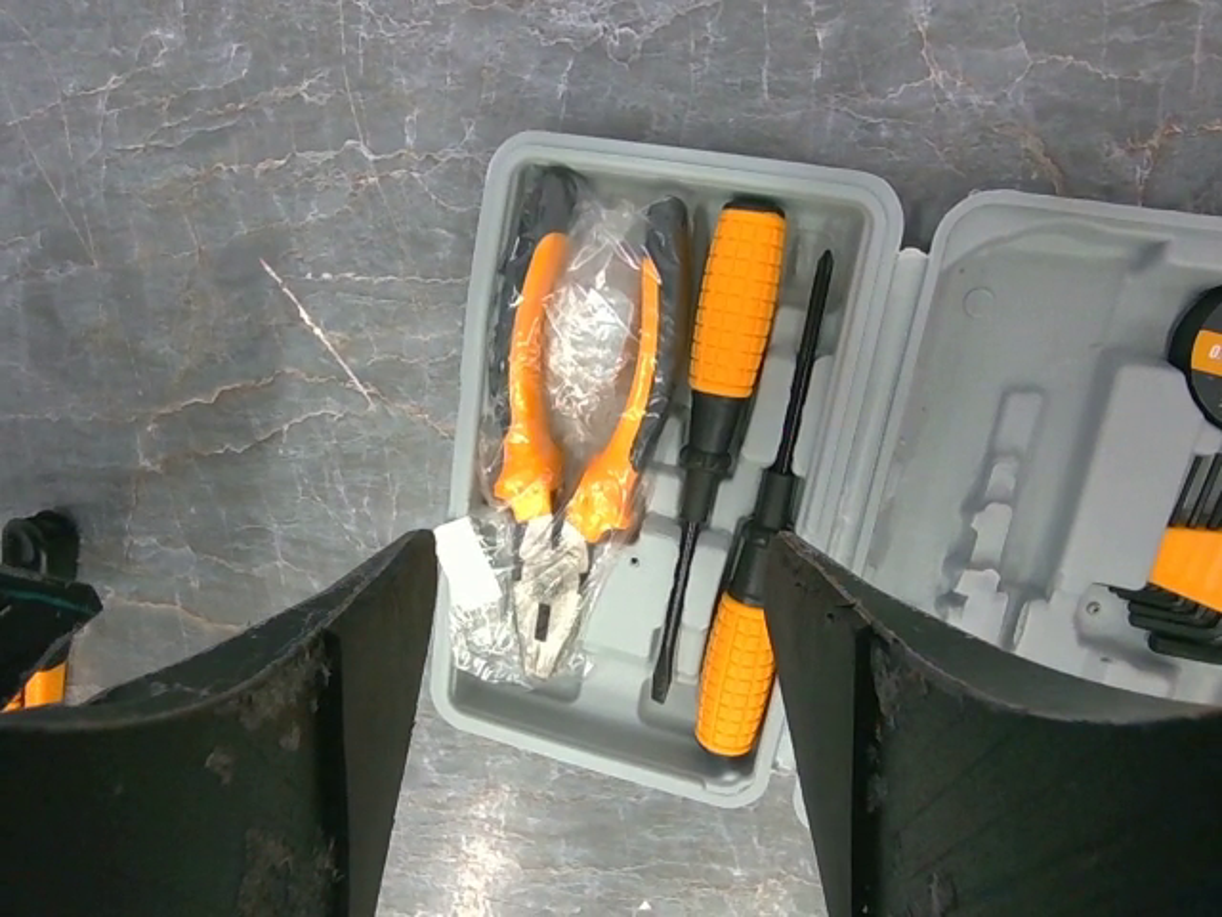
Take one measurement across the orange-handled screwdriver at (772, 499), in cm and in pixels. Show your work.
True span ≈ 15.8 cm
Edges: (722, 753), (821, 256)
Apparent span = √((821 − 722)² + (753 − 256)²) = 507 px
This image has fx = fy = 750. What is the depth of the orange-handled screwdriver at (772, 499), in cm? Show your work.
Distance from the camera = focal length × true span / apparent span = 750 × 15.8 / 507 = 23.4 cm
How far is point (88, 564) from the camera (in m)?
0.322
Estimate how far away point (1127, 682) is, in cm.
21.6
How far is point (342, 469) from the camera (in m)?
0.282
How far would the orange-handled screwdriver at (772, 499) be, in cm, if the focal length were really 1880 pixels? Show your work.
Distance from the camera = focal length × true span / apparent span = 1880 × 15.8 / 507 = 58.6 cm
